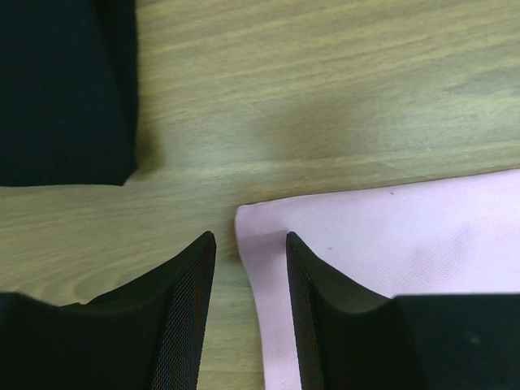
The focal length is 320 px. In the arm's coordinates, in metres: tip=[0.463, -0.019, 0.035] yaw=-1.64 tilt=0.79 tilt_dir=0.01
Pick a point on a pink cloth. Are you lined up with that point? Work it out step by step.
Pink cloth: at (443, 236)
Going straight down, the gripper lands at: (254, 225)
Gap right in the image ≈ 0.098 m
Gap up in the image ≈ -0.005 m
Image right, in the arm's axes = (cos(yaw), sin(yaw)) = (cos(-1.64), sin(-1.64)) = (-0.069, -0.998)
Image up, in the arm's axes = (-sin(yaw), cos(yaw)) = (0.998, -0.069)
Move = gap right × image right + gap up × image up = 0.098 × (-0.069, -0.998) + (-0.005) × (0.998, -0.069) = (-0.012, -0.097) m
New position = tip + move = (0.463, -0.019) + (-0.012, -0.097) = (0.451, -0.116) m
Length of the move = √((-0.012)² + (-0.097)²) = 0.098 m
Lined up (within 0.02 m)? 0.098 ≥ 0.02, so no
